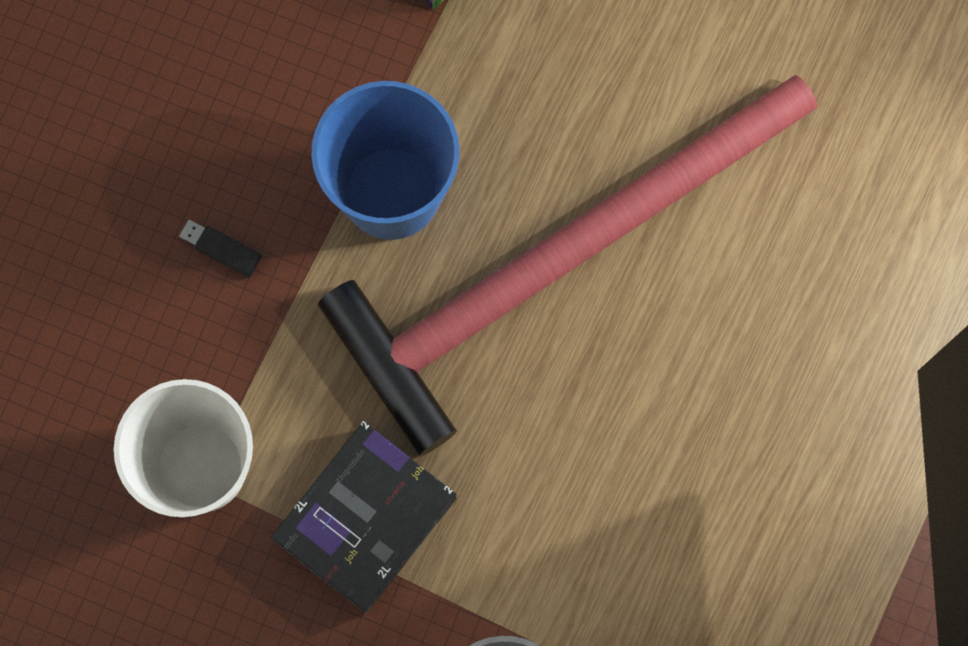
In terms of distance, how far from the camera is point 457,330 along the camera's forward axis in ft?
4.167

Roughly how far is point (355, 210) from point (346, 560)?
0.216 metres

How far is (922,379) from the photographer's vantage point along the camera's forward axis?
113.5cm

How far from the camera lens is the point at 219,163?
1.316 meters

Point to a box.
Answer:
(364,517)

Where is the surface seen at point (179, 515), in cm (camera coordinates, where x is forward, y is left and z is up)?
(119.2, 16.9, -10.7)

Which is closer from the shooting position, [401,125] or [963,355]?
[963,355]

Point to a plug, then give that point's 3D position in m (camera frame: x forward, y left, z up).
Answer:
[221,248], at (1.294, 0.158, 0.045)

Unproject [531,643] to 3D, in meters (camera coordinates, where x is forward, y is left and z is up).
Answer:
(1.146, -0.025, -0.171)

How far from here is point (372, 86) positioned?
1.232m

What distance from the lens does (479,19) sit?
133.5 centimetres

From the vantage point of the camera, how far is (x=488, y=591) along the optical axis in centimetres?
126.2

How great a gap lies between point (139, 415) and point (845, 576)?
0.423m

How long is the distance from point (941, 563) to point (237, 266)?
457 millimetres

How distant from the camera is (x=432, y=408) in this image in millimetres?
1260

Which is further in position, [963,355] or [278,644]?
[278,644]

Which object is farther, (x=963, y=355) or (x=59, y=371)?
(x=59, y=371)

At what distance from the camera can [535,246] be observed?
50.59 inches

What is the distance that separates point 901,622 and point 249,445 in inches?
15.62
